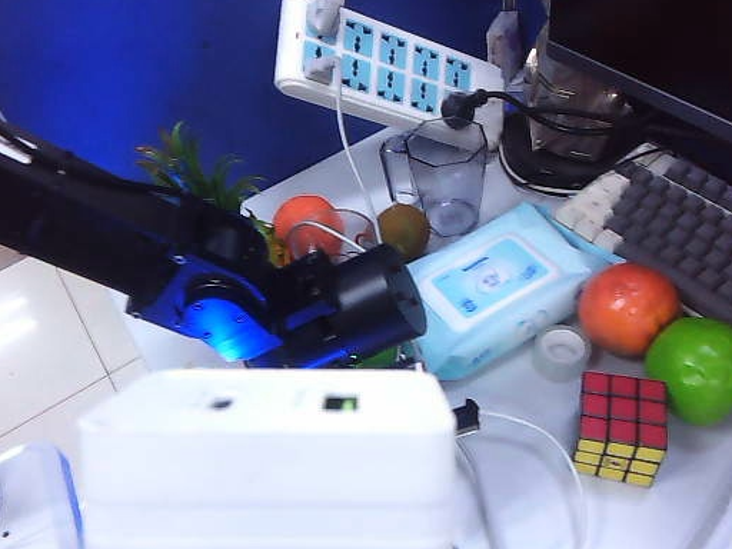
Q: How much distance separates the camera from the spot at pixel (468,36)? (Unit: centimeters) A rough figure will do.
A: 84
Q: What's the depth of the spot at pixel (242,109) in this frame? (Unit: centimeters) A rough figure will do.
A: 71
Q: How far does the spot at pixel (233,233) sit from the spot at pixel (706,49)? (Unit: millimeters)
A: 345
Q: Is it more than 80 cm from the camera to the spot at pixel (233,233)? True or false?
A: false
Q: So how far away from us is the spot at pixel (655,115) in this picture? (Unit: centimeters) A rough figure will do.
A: 64
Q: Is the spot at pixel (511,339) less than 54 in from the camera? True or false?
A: true
